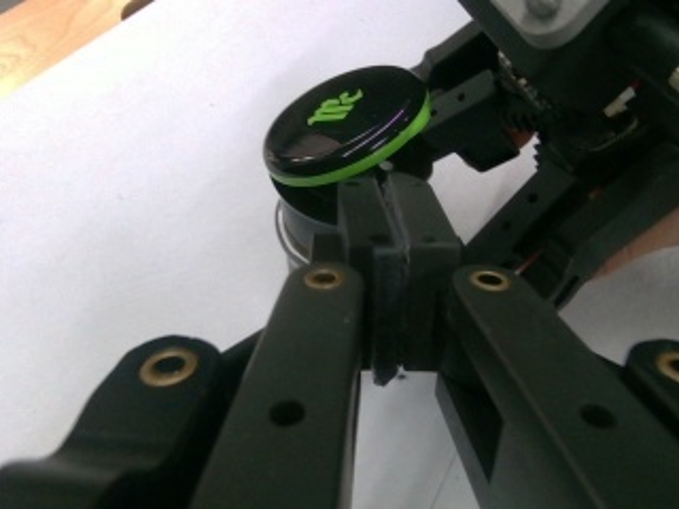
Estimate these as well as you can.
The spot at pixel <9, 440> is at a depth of 6.9 in.
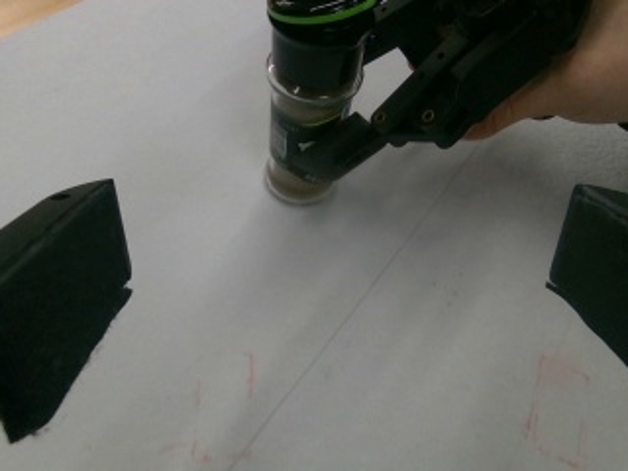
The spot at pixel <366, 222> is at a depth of 9.4 in.
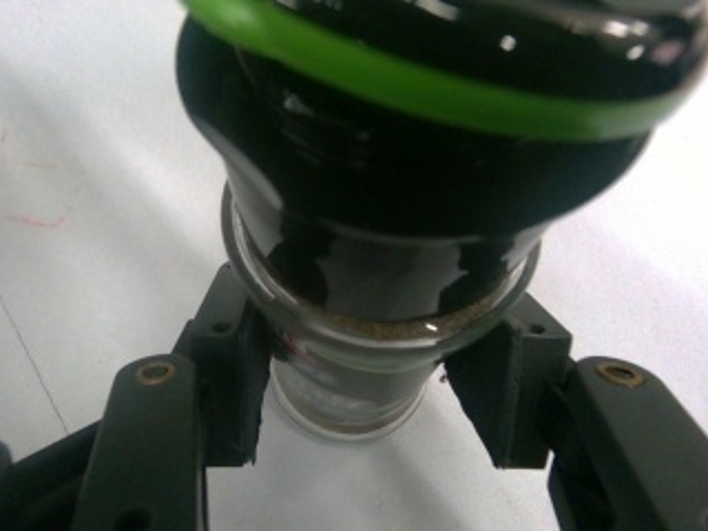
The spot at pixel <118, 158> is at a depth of 6.4 in.
